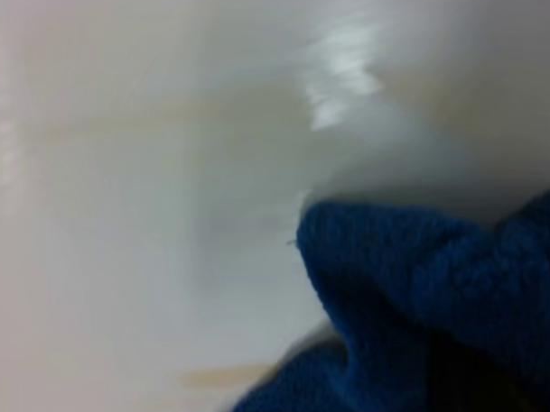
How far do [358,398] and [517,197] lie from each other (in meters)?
0.062

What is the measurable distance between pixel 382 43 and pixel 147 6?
0.050 m

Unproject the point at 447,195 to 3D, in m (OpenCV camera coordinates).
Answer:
(0.039, -0.002, 0.126)

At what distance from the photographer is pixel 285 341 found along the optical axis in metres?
0.147

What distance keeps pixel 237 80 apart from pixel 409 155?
4.1 centimetres

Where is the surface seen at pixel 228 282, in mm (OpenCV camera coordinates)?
(-12, 20, 141)

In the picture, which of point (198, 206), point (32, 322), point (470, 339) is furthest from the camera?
point (32, 322)

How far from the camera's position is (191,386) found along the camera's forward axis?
0.157 m

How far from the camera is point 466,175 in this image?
12.4 centimetres

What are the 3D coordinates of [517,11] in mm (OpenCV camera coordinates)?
(48, -38, 109)

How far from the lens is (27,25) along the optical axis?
0.120 meters

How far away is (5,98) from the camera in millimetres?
127

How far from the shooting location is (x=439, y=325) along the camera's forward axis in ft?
0.387

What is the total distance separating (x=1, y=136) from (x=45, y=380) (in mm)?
74

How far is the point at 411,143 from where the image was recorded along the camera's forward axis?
0.400 feet

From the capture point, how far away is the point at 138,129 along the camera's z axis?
127 mm

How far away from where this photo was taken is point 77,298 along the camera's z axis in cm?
14.8

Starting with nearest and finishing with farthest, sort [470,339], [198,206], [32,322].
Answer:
[470,339] → [198,206] → [32,322]

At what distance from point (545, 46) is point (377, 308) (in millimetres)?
68

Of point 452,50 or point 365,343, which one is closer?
point 452,50

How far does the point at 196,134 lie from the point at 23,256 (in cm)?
6.0

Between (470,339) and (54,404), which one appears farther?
(54,404)

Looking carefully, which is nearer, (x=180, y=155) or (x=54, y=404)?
(x=180, y=155)
